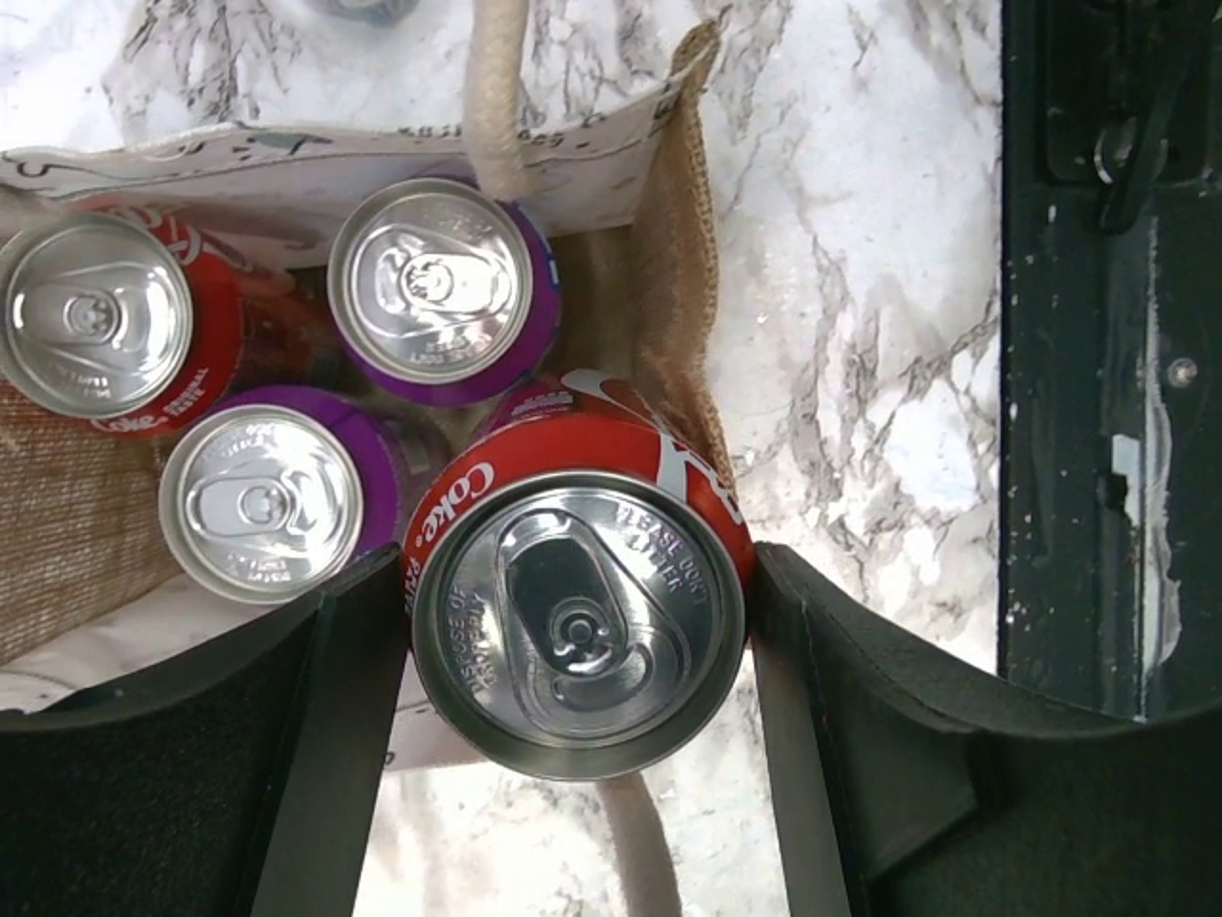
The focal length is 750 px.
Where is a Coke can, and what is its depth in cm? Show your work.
Pixel: (138, 319)
Edge pixels: (170, 216), (170, 430)
Span in the image = 430 - 216 = 214 px
Physical span ≈ 5.8 cm
Depth = focal length × physical span / span in the image = 750 × 5.8 / 214 = 20.3 cm
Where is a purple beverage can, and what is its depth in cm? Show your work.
Pixel: (443, 287)
Edge pixels: (409, 182), (481, 400)
Span in the image = √((481 - 409)² + (400 - 182)²) = 230 px
Physical span ≈ 6.0 cm
Depth = focal length × physical span / span in the image = 750 × 6.0 / 230 = 19.6 cm
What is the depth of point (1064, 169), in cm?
31.7
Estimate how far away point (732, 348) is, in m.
0.319
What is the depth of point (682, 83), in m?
0.152
